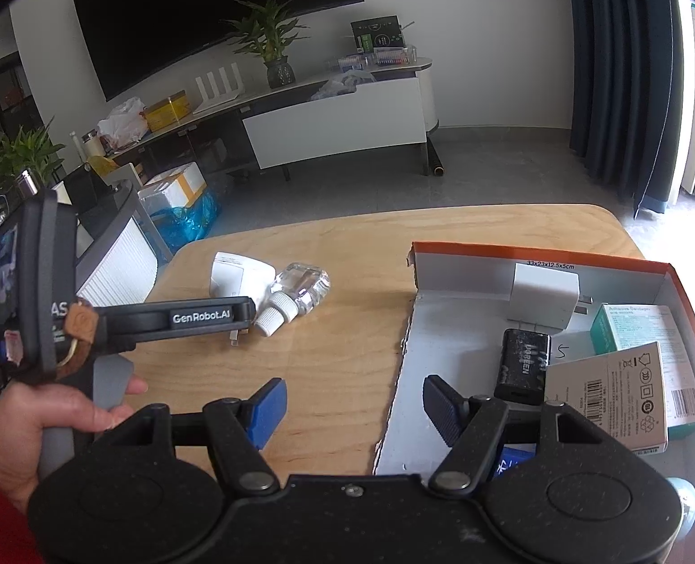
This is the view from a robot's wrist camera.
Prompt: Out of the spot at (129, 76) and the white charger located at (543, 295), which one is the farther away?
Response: spot at (129, 76)

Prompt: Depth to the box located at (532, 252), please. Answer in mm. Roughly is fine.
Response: 218

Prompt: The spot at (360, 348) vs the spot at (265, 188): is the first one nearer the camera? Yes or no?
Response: Yes.

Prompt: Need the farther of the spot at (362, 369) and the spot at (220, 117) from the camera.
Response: spot at (220, 117)

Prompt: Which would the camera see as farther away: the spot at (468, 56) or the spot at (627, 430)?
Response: spot at (468, 56)

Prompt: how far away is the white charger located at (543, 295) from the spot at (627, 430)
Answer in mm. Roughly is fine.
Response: 110

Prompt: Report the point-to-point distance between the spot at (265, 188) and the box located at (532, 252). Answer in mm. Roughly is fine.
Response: 1377

